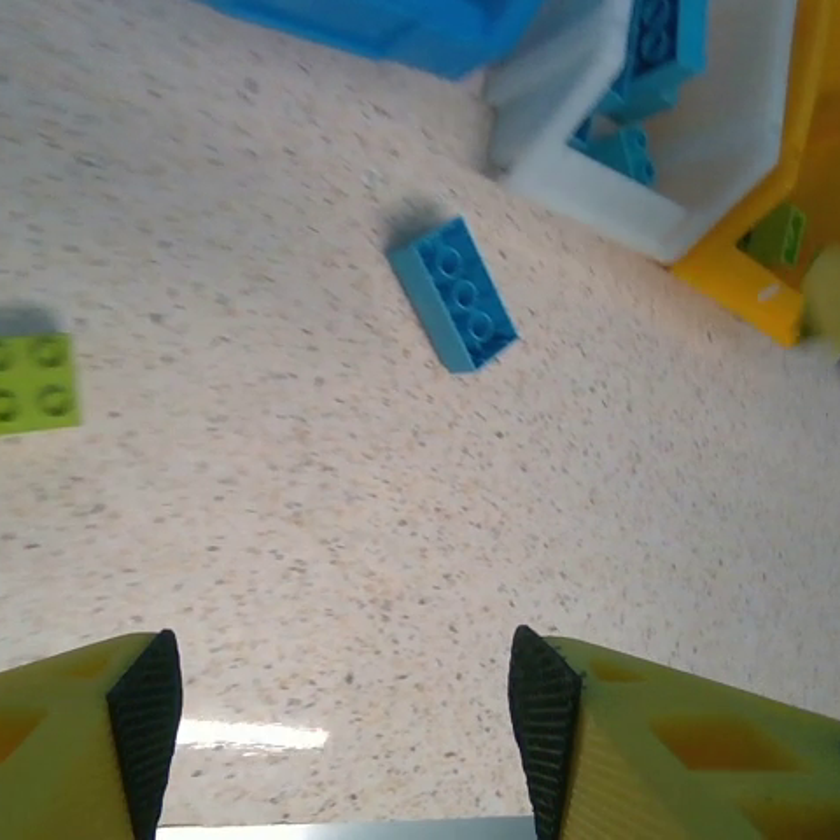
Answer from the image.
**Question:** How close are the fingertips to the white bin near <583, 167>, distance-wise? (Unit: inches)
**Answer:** approx. 11.1 inches

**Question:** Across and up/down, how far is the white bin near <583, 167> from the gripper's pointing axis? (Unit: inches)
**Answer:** 4.1 inches right, then 1.4 inches up

